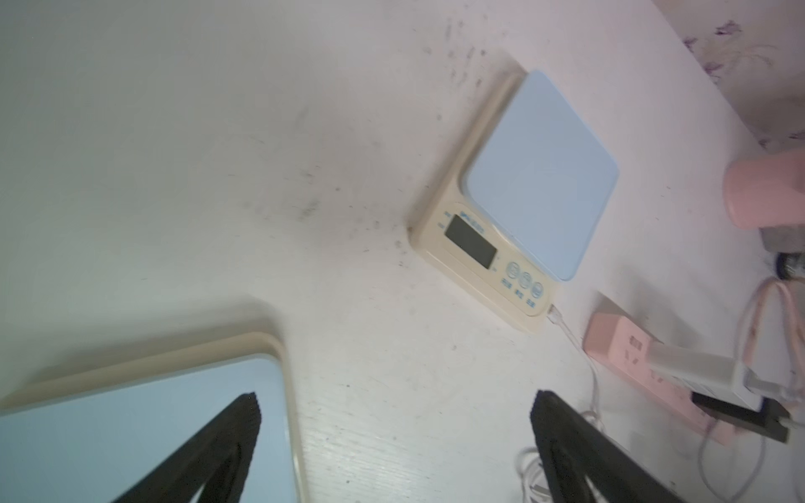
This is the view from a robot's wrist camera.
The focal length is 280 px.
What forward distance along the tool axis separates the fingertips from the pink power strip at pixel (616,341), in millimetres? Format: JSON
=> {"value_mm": 133}
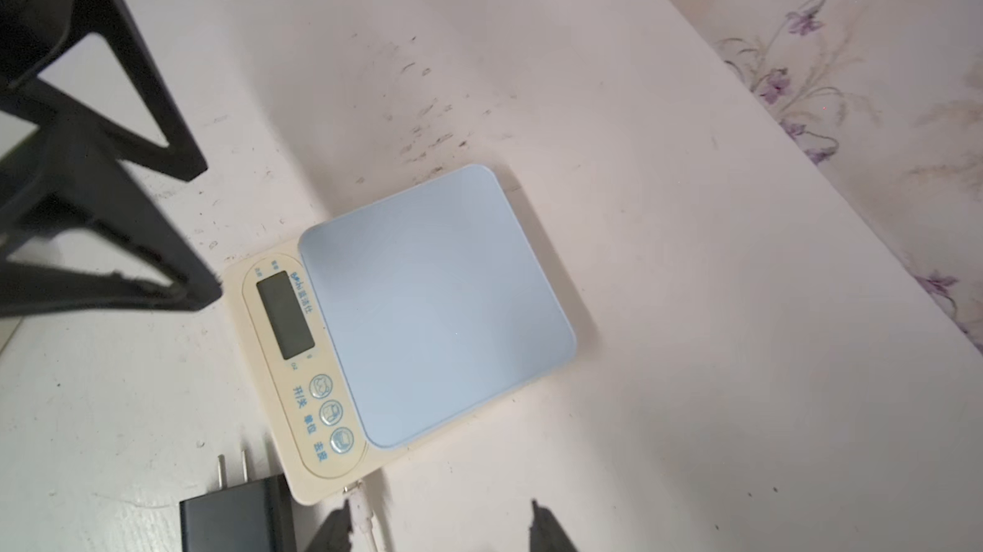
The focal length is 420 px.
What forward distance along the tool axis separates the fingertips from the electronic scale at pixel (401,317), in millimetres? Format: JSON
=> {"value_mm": 139}
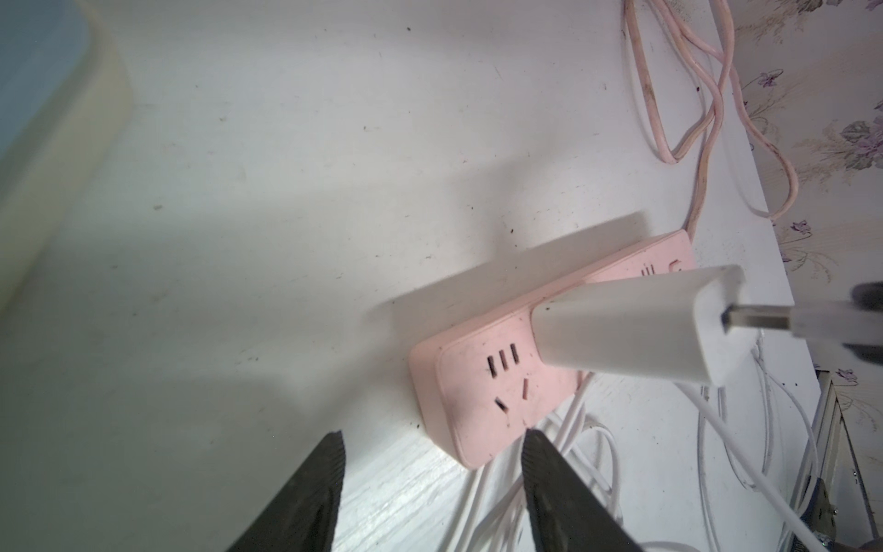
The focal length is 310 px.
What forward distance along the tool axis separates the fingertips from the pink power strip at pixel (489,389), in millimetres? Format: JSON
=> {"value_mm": 24}
